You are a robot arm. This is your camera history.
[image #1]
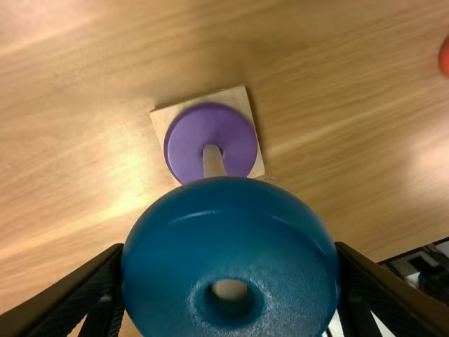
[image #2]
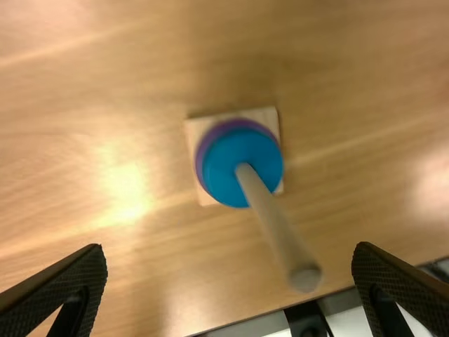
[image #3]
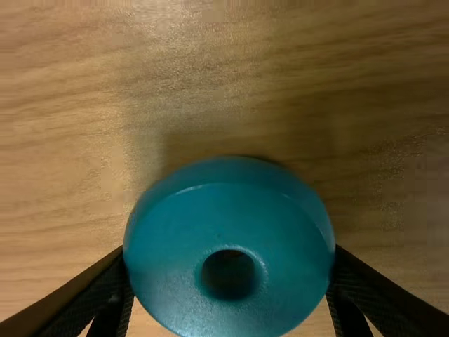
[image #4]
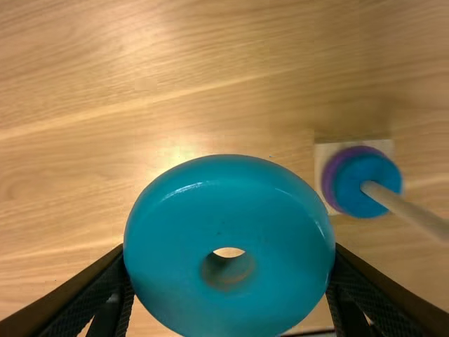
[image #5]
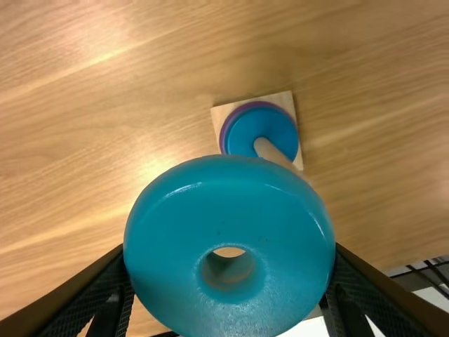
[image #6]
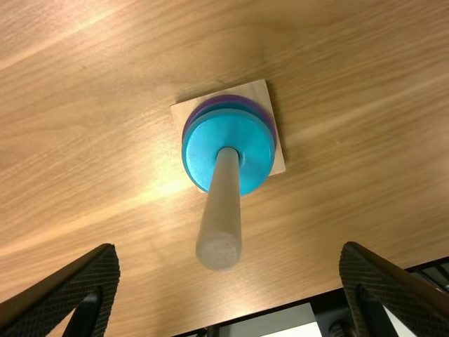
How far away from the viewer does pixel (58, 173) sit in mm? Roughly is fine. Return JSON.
{"result_mm": 275}
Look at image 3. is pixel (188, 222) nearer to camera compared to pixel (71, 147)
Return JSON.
{"result": true}
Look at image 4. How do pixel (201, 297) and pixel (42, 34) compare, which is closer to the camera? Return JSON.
{"result": "pixel (201, 297)"}
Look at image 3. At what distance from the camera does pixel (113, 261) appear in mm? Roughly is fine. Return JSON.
{"result_mm": 73}
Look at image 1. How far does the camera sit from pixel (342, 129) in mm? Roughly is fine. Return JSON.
{"result_mm": 273}
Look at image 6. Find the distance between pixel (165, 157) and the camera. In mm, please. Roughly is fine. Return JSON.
{"result_mm": 267}
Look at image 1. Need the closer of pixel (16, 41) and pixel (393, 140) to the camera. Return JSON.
{"result": "pixel (16, 41)"}
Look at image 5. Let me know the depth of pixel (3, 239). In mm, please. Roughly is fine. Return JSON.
{"result_mm": 338}
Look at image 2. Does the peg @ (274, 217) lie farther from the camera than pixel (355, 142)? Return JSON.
{"result": false}
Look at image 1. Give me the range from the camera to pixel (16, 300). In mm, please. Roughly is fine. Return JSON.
{"result_mm": 295}
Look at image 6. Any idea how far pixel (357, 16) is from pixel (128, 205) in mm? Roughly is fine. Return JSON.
{"result_mm": 273}
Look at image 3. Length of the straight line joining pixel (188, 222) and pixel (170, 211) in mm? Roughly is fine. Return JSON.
{"result_mm": 5}
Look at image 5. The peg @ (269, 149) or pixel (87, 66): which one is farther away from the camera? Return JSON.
{"result": "pixel (87, 66)"}
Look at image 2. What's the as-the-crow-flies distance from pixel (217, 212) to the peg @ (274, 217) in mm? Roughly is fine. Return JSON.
{"result_mm": 161}
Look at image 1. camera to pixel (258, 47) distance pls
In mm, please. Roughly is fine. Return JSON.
{"result_mm": 240}
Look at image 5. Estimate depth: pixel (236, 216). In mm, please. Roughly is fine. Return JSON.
{"result_mm": 71}
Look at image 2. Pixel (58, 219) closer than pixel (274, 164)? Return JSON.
{"result": false}
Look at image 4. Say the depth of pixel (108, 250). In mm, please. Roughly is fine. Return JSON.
{"result_mm": 365}
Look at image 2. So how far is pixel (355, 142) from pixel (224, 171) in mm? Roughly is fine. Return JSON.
{"result_mm": 158}
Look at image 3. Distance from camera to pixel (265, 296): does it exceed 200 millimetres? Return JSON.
{"result": false}
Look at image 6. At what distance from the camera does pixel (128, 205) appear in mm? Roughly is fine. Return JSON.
{"result_mm": 284}
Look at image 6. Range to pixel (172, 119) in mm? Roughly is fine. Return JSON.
{"result_mm": 256}
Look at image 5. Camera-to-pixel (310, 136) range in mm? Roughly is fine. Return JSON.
{"result_mm": 301}
